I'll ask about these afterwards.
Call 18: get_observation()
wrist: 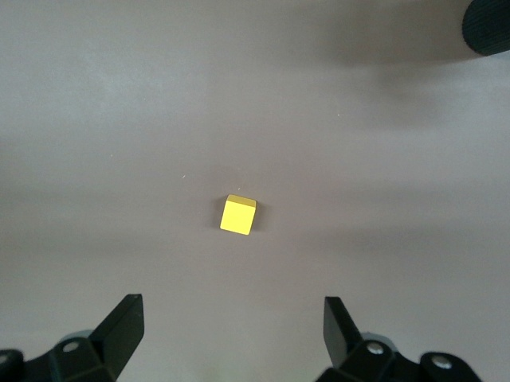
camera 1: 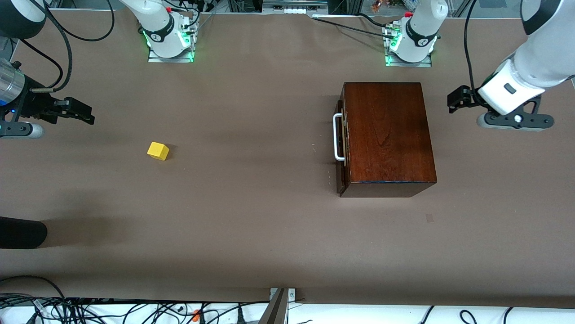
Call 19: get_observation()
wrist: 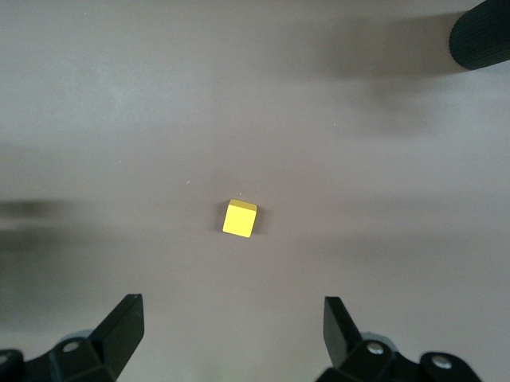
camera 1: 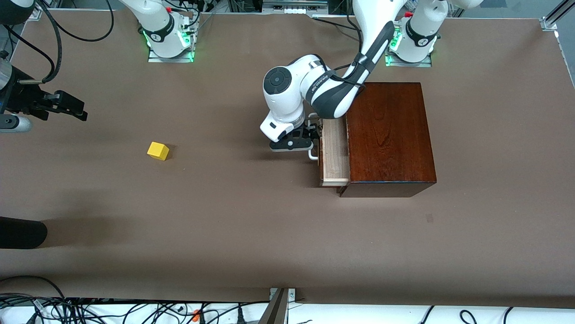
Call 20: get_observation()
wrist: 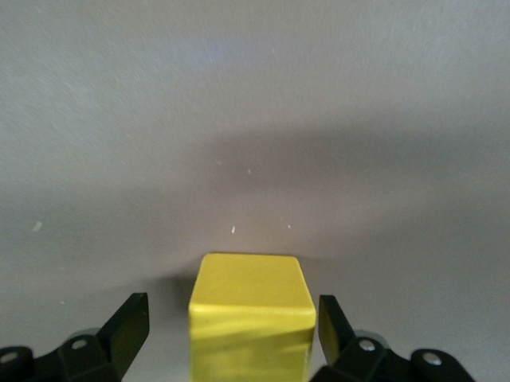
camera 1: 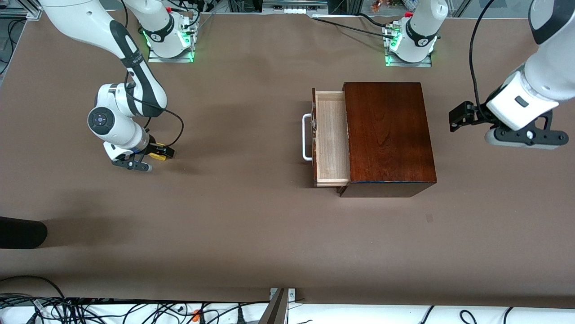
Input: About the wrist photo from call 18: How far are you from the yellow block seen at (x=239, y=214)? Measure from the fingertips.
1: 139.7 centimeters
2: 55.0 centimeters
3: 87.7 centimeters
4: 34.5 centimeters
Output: 4
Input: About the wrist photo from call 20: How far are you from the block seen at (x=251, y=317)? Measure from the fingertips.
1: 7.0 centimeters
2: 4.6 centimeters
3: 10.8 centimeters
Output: 2
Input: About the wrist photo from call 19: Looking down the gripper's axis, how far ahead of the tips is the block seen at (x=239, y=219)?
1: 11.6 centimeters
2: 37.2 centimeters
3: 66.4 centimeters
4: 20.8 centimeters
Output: 2
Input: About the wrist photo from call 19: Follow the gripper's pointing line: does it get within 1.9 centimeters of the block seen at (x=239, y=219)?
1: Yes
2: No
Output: 2
